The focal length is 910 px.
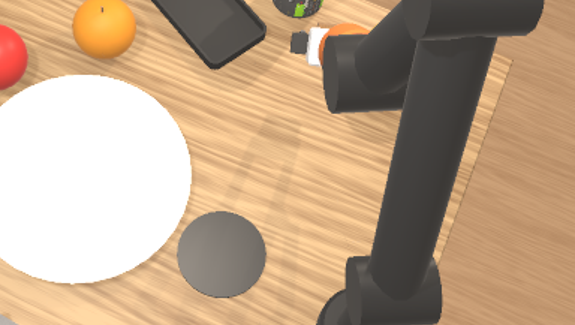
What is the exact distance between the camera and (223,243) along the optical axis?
0.97 meters

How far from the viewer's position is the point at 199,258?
96.3 centimetres

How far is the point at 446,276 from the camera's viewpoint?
180.7 cm

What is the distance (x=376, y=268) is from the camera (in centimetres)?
75.5

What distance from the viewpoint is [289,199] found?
100.6 centimetres

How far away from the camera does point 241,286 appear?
0.96 metres

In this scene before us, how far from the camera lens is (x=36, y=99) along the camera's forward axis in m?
1.00

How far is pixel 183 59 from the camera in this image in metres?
1.06
